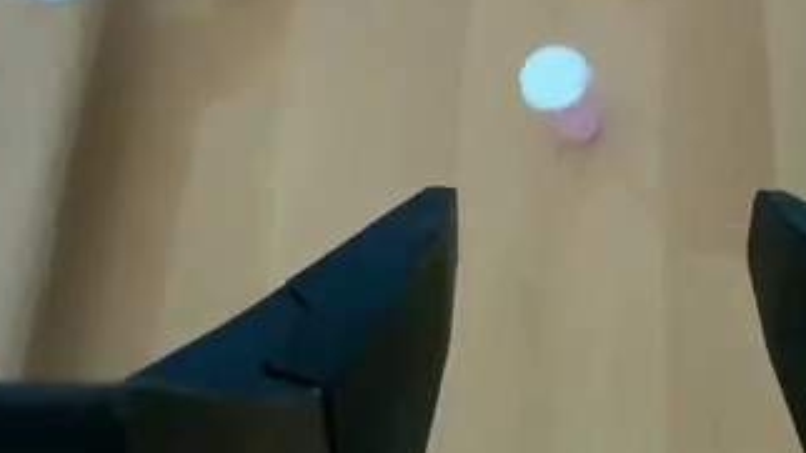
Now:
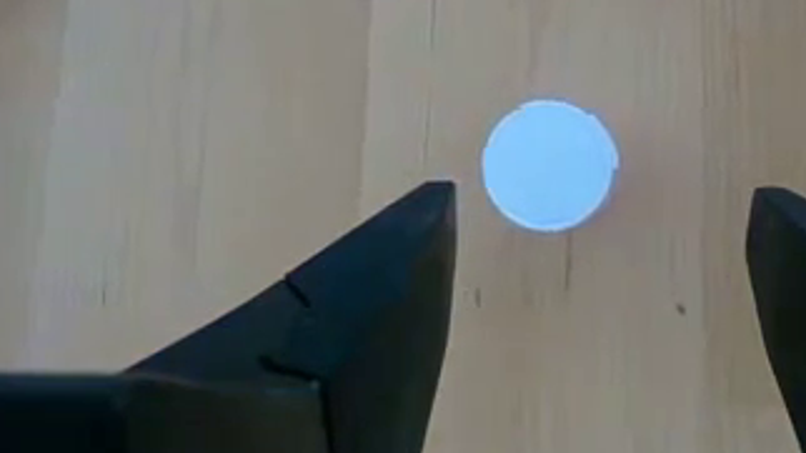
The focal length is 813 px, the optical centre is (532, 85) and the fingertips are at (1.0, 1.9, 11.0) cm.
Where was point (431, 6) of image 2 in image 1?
[502, 28]
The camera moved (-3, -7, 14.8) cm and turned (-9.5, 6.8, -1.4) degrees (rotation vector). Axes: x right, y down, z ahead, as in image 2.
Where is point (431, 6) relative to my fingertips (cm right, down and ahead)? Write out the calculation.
Same point in image 1: (502, 28)
Lens distortion: small
Without the rotation = (502, 28) rotated by (9.5, -6.8, 1.4) degrees = (405, -114)
Parallax in y = -114 - 6 = -120 px
Pixels from centre = -114 - 85 = -199 px
Depth = (focal length × move down - pixels from centre × move ahead) / parallax = (813 × (-7) - (-199) × 14.8) / (-120) = (-5691 - (-2945.2)) / (-120) = -2745.8 / (-120) = 22.9 cm
Right of the camera = (x - centre x) × depth / focal length = (431 - 532) × 22.9 / 813 = -2.8 cm
Down from the camera = (y - centre y) × depth / focal length = (6 - 85) × 22.9 / 813 = -2.2 cm
From the fingertips = (right, down, depth) - fingertips = (-2.8, -2.2, 22.9) - (1.0, 1.9, 11.0) = (-3.8, -4.1, 11.9) cm
Between the fingers? no
